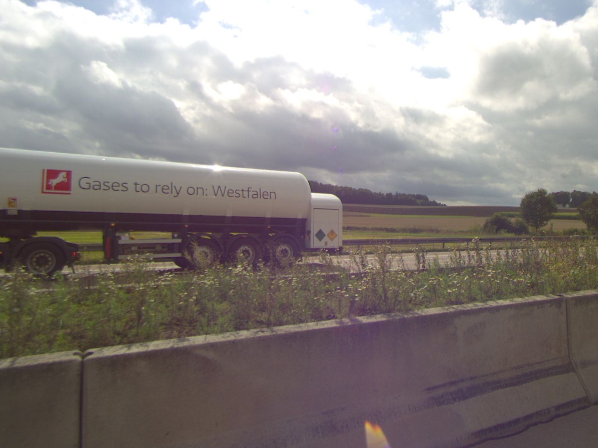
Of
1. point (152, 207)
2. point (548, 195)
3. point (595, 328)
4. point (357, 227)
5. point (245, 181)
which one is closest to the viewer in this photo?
point (595, 328)

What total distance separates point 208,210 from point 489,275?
10859 millimetres

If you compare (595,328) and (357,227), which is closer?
(595,328)

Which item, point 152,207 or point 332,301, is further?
point 152,207

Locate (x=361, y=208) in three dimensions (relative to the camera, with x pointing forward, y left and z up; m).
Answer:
(16.40, -2.33, 0.53)

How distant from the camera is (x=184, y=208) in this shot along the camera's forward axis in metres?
14.1

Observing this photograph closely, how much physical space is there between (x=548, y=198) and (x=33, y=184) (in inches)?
2813

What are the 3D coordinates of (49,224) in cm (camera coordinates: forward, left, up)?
(1303, 673, 1)

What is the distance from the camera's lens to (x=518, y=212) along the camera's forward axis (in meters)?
70.5

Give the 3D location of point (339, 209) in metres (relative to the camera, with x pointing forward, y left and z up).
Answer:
(16.20, -1.47, 0.50)

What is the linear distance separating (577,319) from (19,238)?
1340 centimetres

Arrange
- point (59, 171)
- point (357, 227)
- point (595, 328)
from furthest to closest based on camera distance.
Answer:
point (357, 227)
point (59, 171)
point (595, 328)

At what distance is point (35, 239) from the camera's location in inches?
486

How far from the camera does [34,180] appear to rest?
1347cm

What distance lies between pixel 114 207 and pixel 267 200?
14.8ft

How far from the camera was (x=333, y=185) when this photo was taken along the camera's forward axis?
52.9ft

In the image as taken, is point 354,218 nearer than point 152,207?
No

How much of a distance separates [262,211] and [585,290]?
12.0 meters

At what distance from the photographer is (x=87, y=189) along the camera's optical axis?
12.8 metres

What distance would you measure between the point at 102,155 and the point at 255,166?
4.55 meters

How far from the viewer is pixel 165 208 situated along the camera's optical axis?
13816 millimetres

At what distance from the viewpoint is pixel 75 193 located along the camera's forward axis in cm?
1273

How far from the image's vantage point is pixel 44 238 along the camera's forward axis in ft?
42.4
